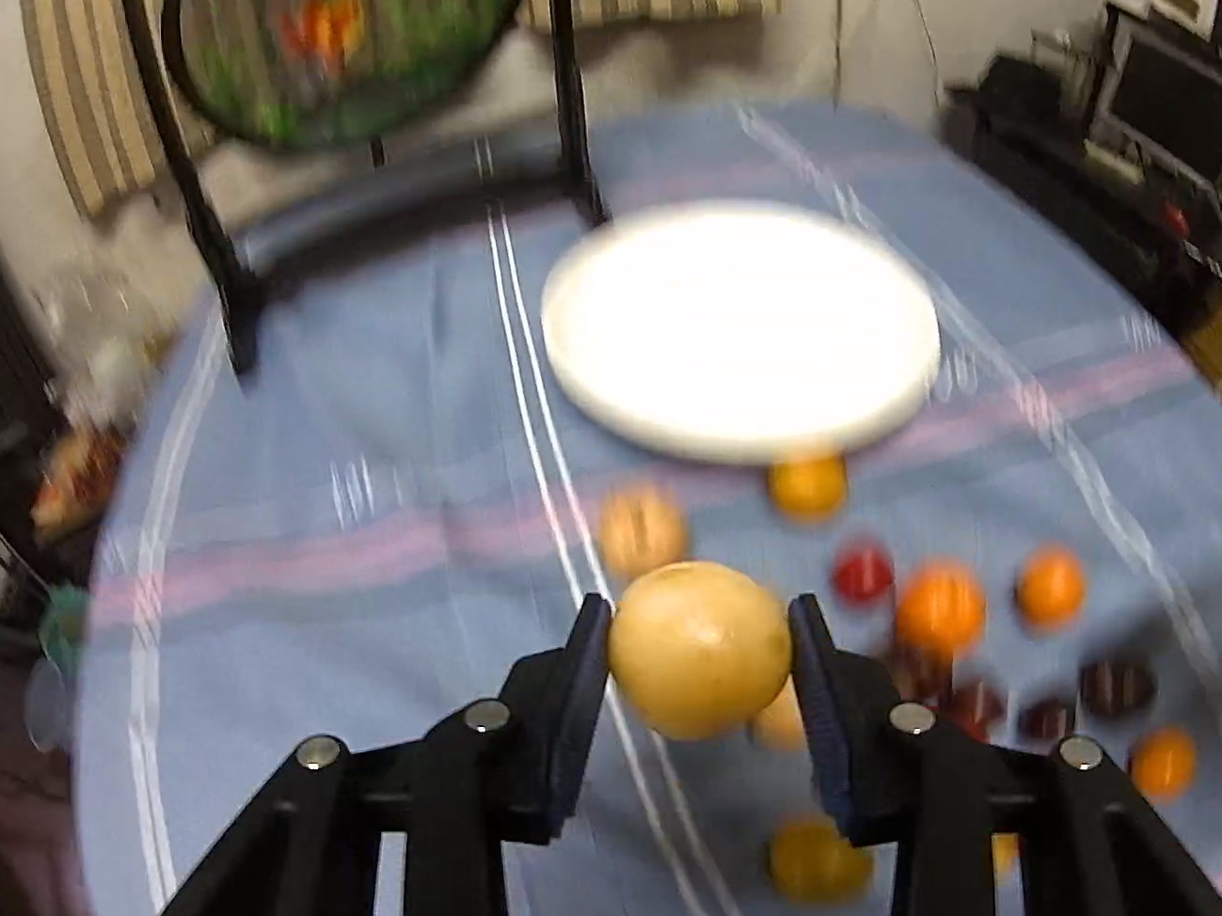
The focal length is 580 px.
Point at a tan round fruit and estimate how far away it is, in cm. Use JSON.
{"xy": [699, 642], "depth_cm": 9.9}
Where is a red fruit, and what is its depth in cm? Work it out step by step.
Position in the image: (862, 575)
Opposite edges: (833, 587), (889, 559)
Size in pixels = √((889 - 833)² + (587 - 559)²) = 63 px
Physical size ≈ 3.0 cm
Distance = focal length · physical size / size in pixels = 580 · 3.0 / 63 = 27.6 cm
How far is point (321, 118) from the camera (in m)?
0.33
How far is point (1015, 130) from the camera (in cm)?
94.1
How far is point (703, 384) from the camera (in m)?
0.35
